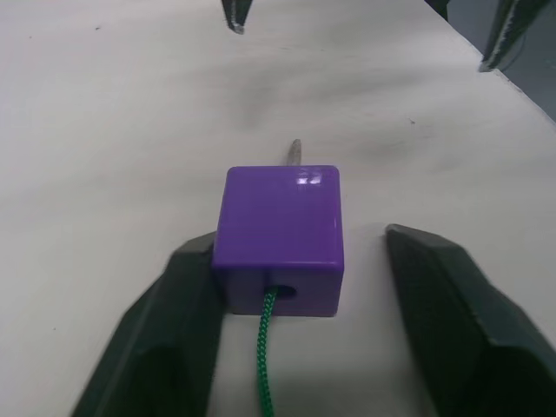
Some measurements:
Question: Looking at the purple cube located at (281, 235), how wide is it?
Answer: Around 2.8 cm

